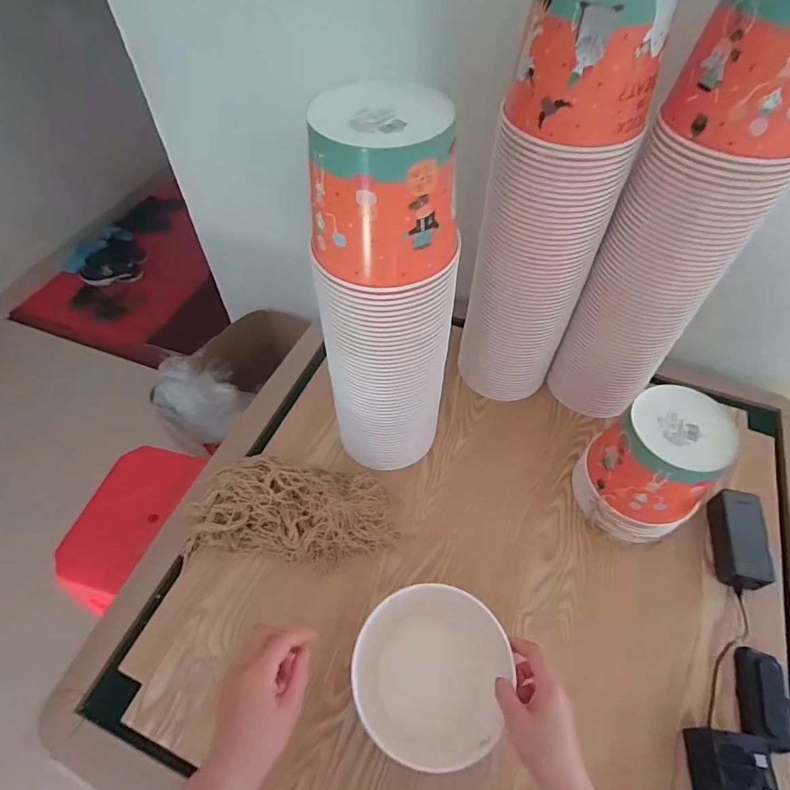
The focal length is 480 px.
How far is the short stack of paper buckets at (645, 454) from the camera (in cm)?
67.7
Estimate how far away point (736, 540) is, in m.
0.669
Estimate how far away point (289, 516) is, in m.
0.676
